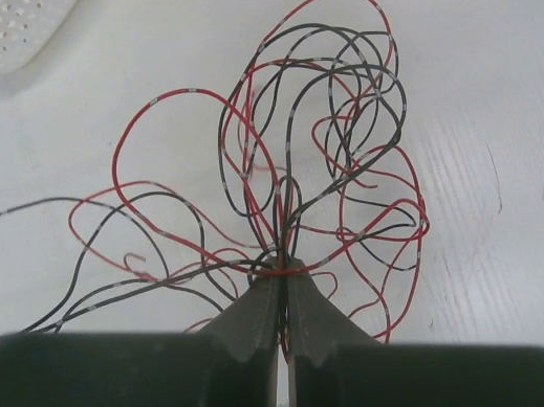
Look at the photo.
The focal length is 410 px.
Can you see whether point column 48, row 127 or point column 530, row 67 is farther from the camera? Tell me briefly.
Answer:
Point column 48, row 127 is the farther one.
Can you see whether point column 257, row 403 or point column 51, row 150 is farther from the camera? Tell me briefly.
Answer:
Point column 51, row 150 is the farther one.
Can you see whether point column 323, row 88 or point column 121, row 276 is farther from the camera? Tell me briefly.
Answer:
Point column 121, row 276 is the farther one.
